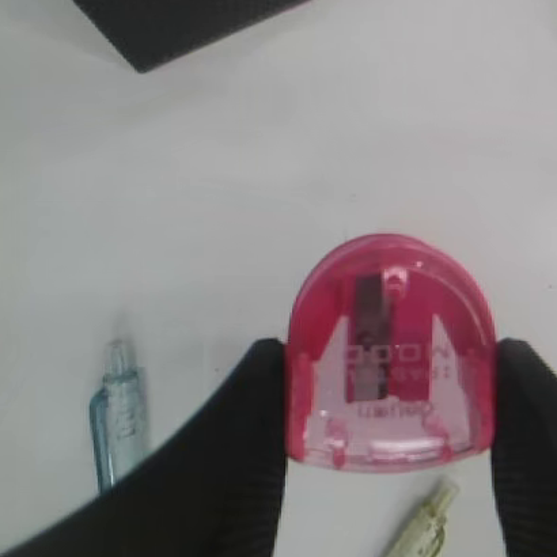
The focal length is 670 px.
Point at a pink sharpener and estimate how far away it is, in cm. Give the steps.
Position in the image: (391, 366)
Edges: (391, 234), (391, 472)
Size in the image = 472 − 234 = 238 px
Real size ≈ 4.2 cm
Distance from the camera = focal length × real size ÷ size in the image = 670 × 4.2 ÷ 238 = 11.8 cm
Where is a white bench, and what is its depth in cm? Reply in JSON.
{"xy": [554, 155], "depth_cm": 25.0}
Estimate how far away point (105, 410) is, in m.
0.215
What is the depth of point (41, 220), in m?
0.215
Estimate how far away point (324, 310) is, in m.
0.116
